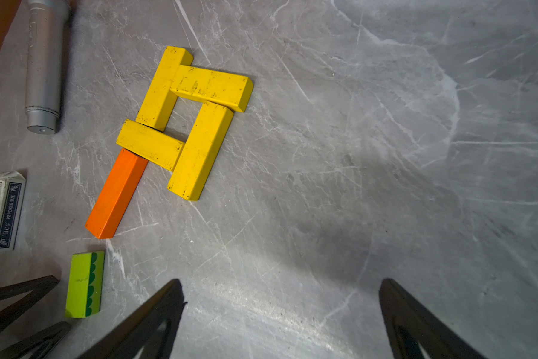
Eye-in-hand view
Is it a move to the right to line the TCP up with the lime green block?
Answer: No.
Determine the axial distance between the fingertips and the lime green block. I need it in centimetres.
Answer: Approximately 8.1 centimeters.
